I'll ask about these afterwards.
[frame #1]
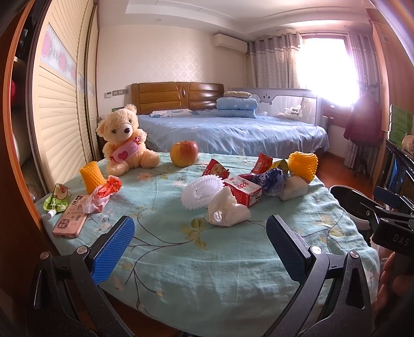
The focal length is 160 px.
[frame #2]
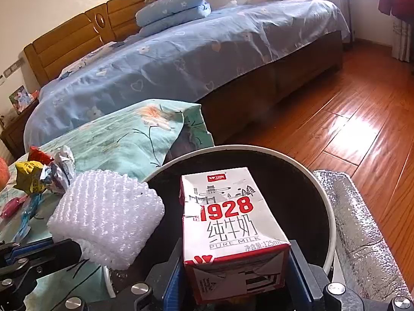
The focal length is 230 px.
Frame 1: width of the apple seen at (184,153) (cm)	9.0
